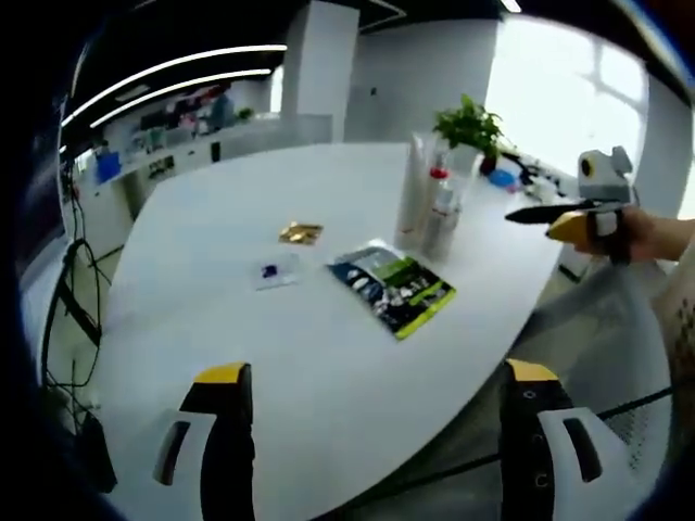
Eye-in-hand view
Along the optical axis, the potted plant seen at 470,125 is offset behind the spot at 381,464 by 72 centimetres.
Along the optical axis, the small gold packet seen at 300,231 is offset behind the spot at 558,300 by 13 centimetres.
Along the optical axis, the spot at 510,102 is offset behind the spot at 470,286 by 124 centimetres.
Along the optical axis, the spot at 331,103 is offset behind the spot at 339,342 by 203 centimetres.
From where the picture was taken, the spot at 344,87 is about 220 centimetres away.
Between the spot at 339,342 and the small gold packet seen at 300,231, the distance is 23 centimetres.
